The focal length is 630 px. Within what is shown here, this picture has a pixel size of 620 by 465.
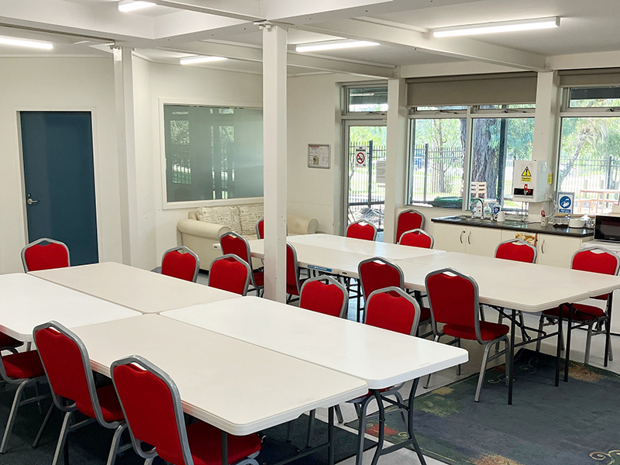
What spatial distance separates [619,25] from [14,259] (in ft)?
24.2

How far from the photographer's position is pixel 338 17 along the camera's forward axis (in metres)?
4.52

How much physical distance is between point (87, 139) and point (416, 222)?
452 centimetres

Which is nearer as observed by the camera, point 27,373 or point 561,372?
point 27,373

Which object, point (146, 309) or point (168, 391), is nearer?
point (168, 391)

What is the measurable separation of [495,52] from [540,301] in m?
3.24

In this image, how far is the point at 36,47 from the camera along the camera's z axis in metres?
7.28

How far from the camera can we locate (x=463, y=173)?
8.49 m

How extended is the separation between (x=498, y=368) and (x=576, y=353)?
935 mm

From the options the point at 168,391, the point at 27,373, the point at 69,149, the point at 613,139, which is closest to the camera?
the point at 168,391

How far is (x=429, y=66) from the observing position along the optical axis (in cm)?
825

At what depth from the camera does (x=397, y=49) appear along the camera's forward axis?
22.8ft

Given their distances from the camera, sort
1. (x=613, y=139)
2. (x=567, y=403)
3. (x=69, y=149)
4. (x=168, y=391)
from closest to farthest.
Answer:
(x=168, y=391) → (x=567, y=403) → (x=613, y=139) → (x=69, y=149)

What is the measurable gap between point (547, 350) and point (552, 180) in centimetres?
261

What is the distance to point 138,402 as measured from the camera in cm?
260

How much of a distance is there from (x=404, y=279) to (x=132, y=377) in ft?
9.19

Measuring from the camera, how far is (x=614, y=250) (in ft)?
20.4

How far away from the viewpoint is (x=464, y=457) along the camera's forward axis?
3726 millimetres

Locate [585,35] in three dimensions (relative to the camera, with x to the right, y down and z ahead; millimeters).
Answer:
(2541, -1819, 5808)

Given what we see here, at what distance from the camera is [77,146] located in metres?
8.44

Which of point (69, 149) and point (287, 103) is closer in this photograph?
point (69, 149)

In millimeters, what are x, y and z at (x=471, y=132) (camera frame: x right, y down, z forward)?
(2123, -1318, 8295)

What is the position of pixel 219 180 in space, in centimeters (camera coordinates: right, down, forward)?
(-135, -77, 954)
